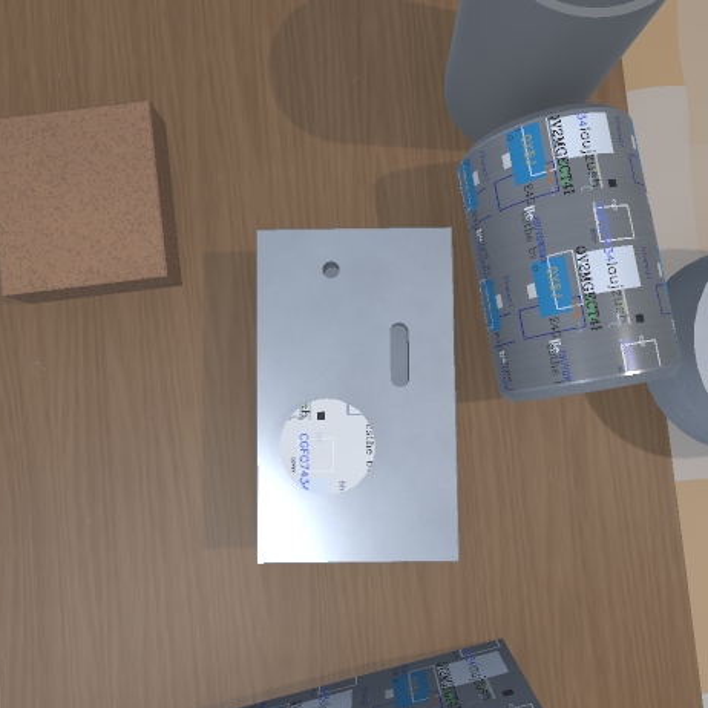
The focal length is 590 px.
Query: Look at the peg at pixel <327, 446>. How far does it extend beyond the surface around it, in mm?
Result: 7mm.
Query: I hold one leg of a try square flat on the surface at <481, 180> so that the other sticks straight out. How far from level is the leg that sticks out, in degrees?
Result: 27°.
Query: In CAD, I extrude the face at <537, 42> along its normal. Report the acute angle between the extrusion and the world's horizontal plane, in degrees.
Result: 1°.
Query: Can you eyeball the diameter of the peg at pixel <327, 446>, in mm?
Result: 39mm.
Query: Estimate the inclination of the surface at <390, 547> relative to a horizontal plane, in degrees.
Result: 0°.
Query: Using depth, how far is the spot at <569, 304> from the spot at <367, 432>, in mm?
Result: 93mm.
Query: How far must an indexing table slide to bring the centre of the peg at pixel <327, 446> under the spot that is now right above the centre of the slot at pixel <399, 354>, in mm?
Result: 49mm.
